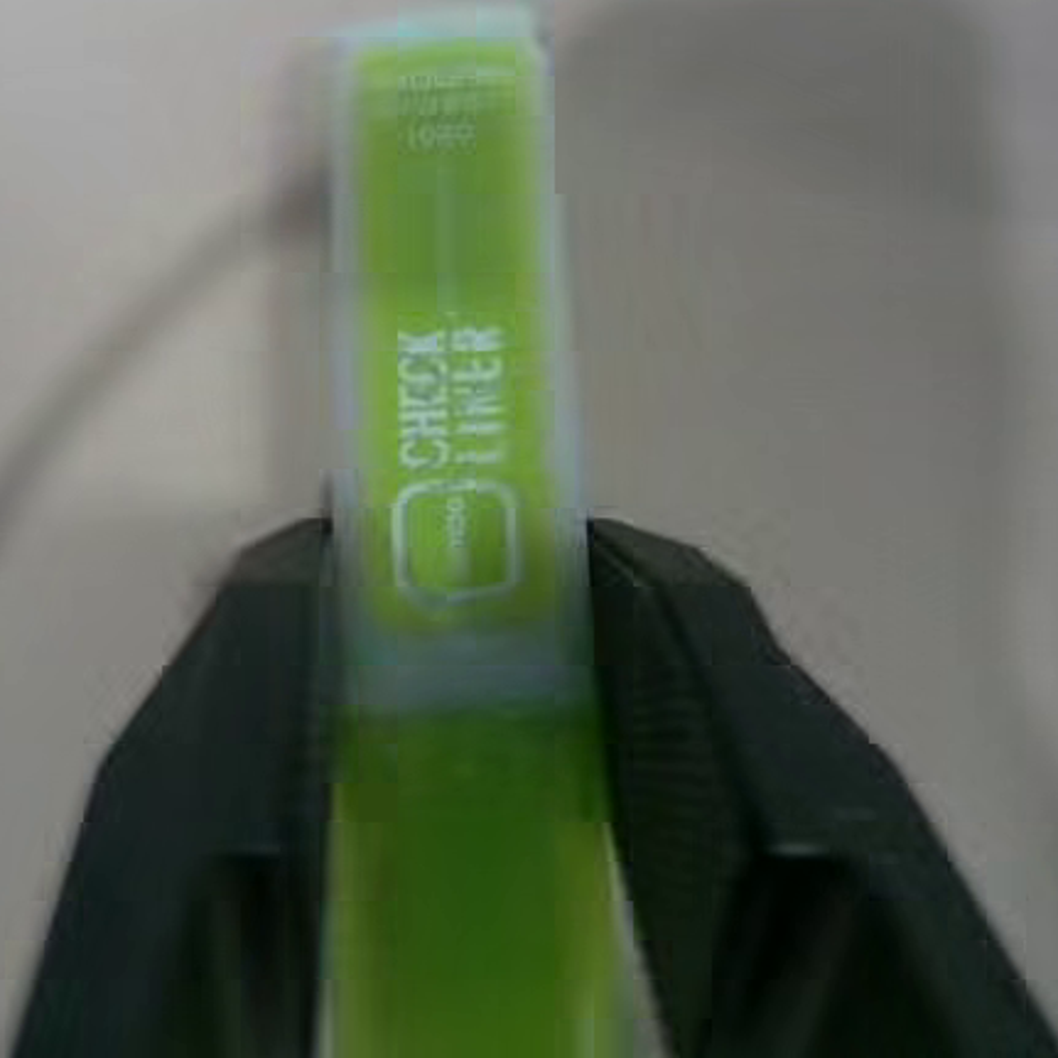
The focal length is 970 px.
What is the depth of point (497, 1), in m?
0.109
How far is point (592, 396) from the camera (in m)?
0.097
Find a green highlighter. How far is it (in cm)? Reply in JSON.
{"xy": [472, 946], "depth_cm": 8.8}
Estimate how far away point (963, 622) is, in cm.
10.2
